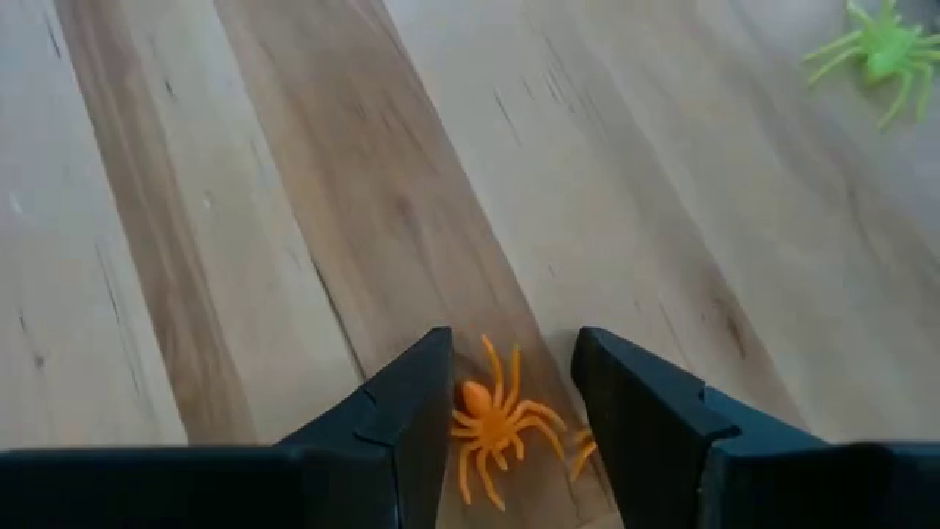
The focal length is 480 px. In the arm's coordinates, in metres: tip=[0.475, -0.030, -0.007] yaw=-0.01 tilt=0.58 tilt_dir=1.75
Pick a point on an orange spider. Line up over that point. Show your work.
Orange spider: pixel (494, 423)
Where the gripper would land: (524, 346)
Offset right in the picture ≈ -0.007 m
Offset up in the picture ≈ -0.017 m
Picture right, in the arm's axes = (cos(yaw), sin(yaw)) = (cos(-0.01), sin(-0.01)) = (1.000, -0.010)
Picture up, in the arm's axes = (-sin(yaw), cos(yaw)) = (0.010, 1.000)
Move = offset right × picture right + offset up × picture up = -0.007 × (1.000, -0.010) + (-0.017) × (0.010, 1.000) = (-0.007, -0.017) m
New position = tip + move = (0.475, -0.030) + (-0.007, -0.017) = (0.468, -0.047) m
Length of the move = √((-0.007)² + (-0.017)²) = 0.018 m
Lined up before moving (within 0.02 m)? 0.018 < 0.02, so yes
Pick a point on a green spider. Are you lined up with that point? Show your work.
Green spider: pixel (896, 52)
Where the gripper would land: (524, 346)
Offset right in the picture ≈ 0.088 m
Offset up in the picture ≈ 0.069 m
Picture right, in the arm's axes = (cos(yaw), sin(yaw)) = (cos(-0.01), sin(-0.01)) = (1.000, -0.010)
Picture up, in the arm's axes = (-sin(yaw), cos(yaw)) = (0.010, 1.000)
Move = offset right × picture right + offset up × picture up = 0.088 × (1.000, -0.010) + 0.069 × (0.010, 1.000) = (0.089, 0.068) m
New position = tip + move = (0.475, -0.030) + (0.089, 0.068) = (0.564, 0.038) m
Length of the move = √(0.089² + 0.068²) = 0.112 m
Lined up (within 0.02 m)? 0.112 ≥ 0.02, so no
